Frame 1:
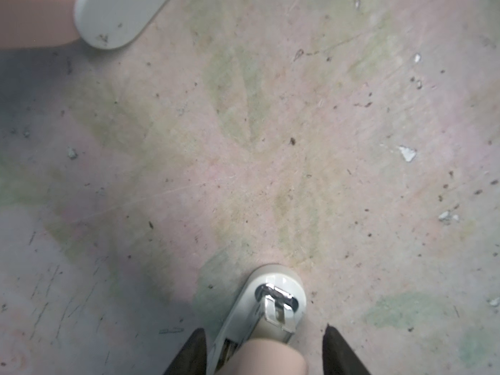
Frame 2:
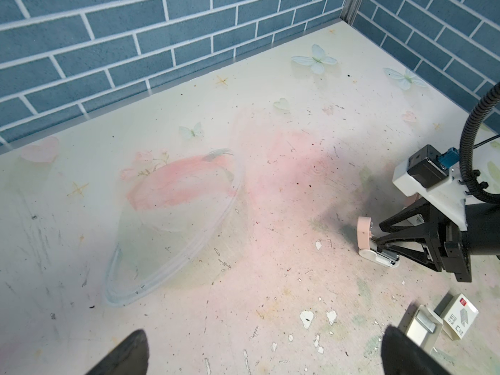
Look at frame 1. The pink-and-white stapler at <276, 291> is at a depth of 102 millimetres.
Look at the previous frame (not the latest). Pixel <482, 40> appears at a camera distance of 82 millimetres.
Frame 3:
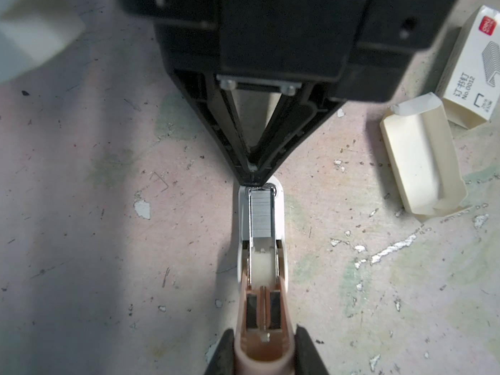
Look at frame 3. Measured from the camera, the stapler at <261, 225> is 144 millimetres away.
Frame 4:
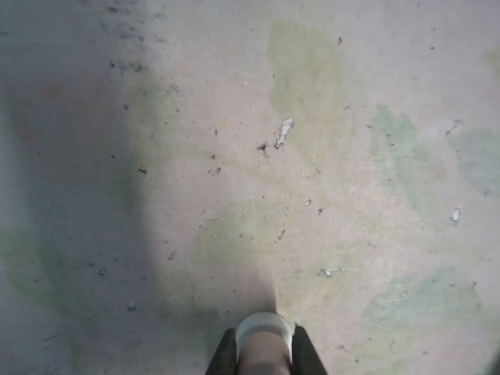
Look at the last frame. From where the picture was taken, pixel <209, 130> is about 94 millimetres away.
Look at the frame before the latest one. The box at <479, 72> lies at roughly 131 millimetres from the camera.
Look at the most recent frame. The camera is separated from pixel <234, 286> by 104 millimetres.
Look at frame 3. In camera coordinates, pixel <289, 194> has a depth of 150 millimetres.
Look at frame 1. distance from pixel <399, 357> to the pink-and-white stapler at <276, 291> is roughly 72 millimetres
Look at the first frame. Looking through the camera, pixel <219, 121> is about 97 millimetres away.
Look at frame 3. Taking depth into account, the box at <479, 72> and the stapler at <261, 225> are 147 millimetres apart.
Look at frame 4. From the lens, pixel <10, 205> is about 104 millimetres away.
